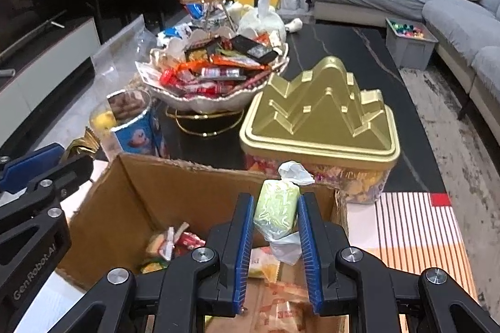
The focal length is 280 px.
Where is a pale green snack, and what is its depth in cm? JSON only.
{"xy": [275, 213], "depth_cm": 11.5}
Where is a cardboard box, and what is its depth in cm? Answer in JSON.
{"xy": [139, 196], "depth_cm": 29.8}
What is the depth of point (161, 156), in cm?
38.4
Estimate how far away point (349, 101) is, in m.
0.322
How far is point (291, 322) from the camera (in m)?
0.222
